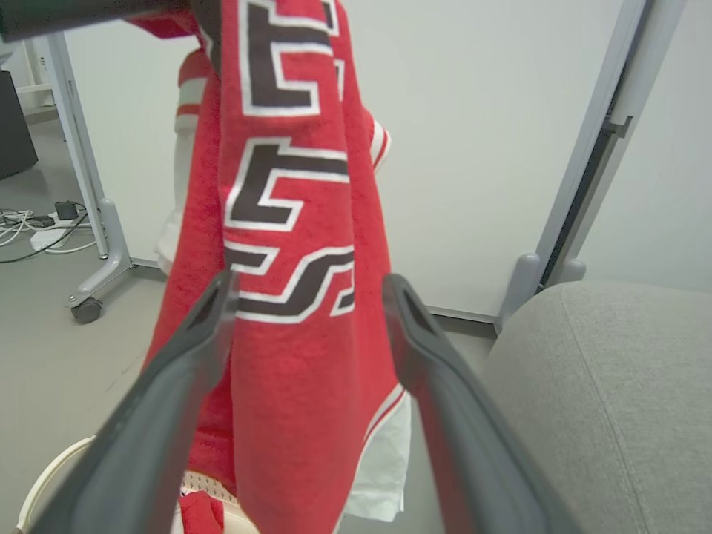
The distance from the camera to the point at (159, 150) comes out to 71.7 centimetres.
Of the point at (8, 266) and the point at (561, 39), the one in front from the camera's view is the point at (561, 39).
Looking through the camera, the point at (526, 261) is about 73.2 centimetres away.
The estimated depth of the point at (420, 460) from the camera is 59.2 centimetres.
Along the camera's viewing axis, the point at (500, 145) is 63.3 centimetres out.
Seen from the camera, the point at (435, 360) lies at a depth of 7.6 centimetres.
